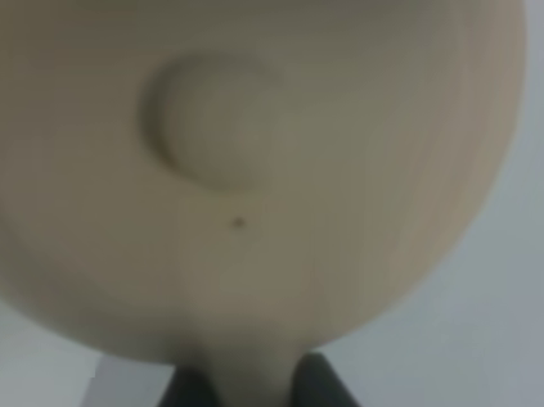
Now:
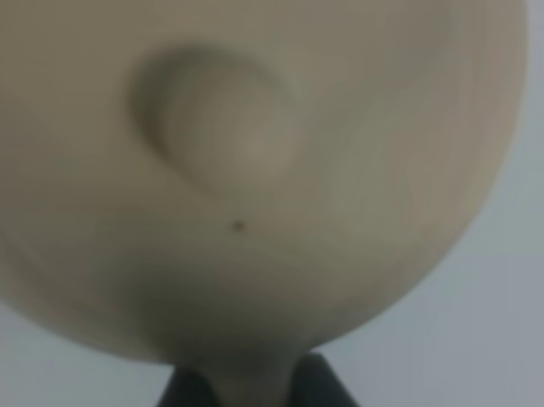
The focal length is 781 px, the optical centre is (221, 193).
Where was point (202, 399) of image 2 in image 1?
on the gripper
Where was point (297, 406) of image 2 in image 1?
on the gripper
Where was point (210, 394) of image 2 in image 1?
on the gripper
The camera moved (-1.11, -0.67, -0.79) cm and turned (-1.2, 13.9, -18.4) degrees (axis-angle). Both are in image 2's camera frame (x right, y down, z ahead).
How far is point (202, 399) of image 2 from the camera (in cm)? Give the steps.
Match in image 1: it moves with the camera, so can't triangulate
Depth ≈ 10.1 cm
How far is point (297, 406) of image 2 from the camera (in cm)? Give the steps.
Match in image 1: it moves with the camera, so can't triangulate
Depth ≈ 10.1 cm
